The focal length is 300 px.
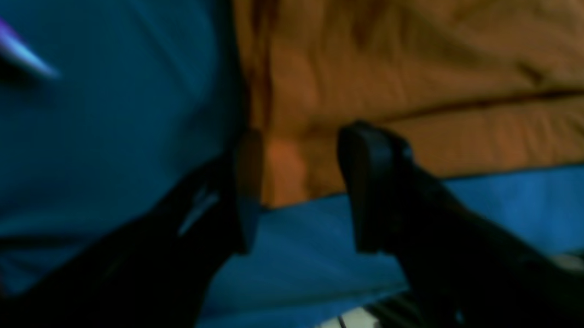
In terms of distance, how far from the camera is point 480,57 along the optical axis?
0.23 m

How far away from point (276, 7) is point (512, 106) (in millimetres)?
216

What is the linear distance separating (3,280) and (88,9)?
0.14 meters

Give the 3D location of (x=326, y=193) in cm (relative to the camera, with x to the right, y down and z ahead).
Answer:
(2.4, 2.0, 19.9)

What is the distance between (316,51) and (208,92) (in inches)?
2.82

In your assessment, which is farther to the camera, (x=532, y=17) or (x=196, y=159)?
(x=532, y=17)

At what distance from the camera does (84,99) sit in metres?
0.16

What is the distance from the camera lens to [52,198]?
160 millimetres

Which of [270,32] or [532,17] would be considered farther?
[532,17]

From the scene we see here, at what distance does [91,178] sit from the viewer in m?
0.17

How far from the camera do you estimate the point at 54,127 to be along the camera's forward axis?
6.29 inches

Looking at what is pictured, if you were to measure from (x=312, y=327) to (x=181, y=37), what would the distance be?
0.653 ft

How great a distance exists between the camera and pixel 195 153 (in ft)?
0.58

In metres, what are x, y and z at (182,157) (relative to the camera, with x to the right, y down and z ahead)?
(-0.062, -0.004, 0.176)

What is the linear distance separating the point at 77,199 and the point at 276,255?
11.3 centimetres

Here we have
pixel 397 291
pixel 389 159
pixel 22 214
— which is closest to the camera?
pixel 389 159

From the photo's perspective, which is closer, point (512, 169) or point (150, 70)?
point (150, 70)

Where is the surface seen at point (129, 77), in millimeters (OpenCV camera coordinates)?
(-86, -46, 168)

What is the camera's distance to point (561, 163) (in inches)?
10.38

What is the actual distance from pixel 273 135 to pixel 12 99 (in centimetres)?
12.9

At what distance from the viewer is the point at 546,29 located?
256 mm

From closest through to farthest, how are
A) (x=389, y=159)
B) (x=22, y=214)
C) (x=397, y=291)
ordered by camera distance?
(x=389, y=159) < (x=22, y=214) < (x=397, y=291)

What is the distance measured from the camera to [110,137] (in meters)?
0.17
